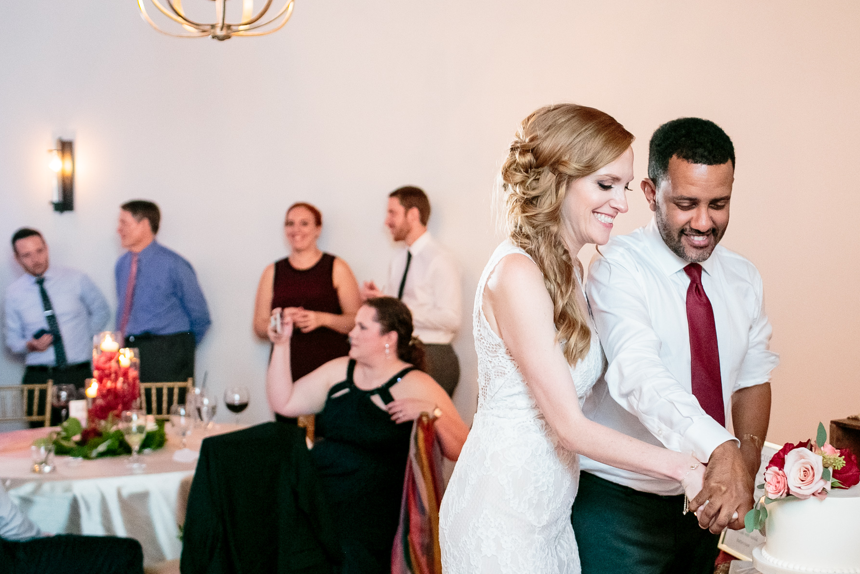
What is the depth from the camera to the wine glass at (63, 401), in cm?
376.7
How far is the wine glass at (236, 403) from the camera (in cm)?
369.7
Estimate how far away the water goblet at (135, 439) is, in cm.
365.0
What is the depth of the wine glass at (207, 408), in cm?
383.6
